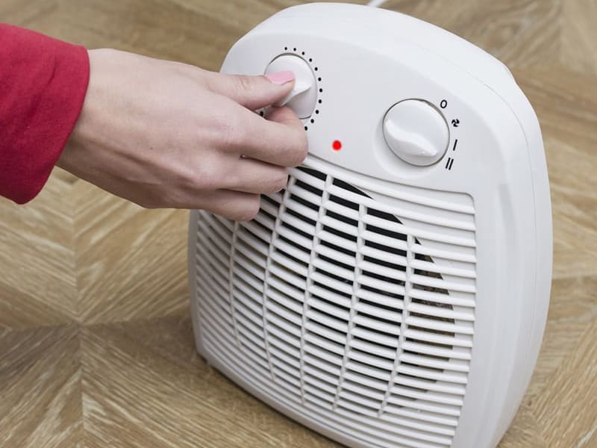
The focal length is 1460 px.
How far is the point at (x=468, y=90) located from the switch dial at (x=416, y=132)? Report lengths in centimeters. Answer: Estimated: 4.0 cm.
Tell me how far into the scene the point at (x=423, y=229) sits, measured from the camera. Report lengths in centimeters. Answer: Estimated at 89.8 cm.
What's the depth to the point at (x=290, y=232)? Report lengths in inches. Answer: Somewhere near 37.2 in.
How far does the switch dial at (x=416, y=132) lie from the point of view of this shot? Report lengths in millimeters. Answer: I'd say 879 mm.
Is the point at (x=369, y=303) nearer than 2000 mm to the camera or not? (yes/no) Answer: Yes
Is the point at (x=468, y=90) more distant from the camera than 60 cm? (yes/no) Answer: Yes
